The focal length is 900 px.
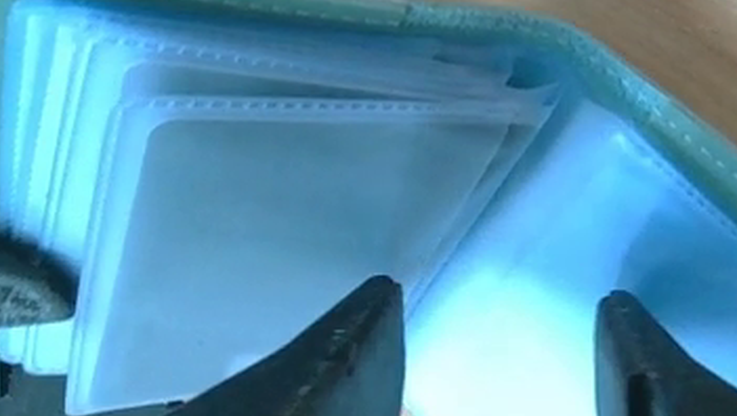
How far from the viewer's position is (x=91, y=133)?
118 millimetres

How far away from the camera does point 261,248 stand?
0.14m

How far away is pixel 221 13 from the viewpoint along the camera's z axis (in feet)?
0.37

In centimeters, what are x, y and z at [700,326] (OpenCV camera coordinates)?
(5.0, 1.8, 13.0)

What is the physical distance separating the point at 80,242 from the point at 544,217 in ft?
0.22

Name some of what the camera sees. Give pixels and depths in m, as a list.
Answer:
- translucent sleeves (261,196): 0.130 m

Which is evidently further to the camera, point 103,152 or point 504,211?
point 504,211

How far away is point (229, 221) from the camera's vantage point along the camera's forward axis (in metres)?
0.13

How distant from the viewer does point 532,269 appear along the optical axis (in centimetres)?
14.7

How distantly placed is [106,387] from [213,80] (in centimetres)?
7.0

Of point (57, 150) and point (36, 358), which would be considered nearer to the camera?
point (57, 150)

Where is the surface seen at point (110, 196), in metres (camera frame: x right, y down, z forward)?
(-0.032, -0.002, 0.124)

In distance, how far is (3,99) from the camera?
12.0 centimetres

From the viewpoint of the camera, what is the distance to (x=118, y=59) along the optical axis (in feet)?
0.35

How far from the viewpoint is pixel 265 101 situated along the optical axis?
4.59 inches

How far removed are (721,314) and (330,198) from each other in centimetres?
6.0

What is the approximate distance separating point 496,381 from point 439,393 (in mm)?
14

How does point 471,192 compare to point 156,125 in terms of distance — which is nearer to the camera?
point 156,125
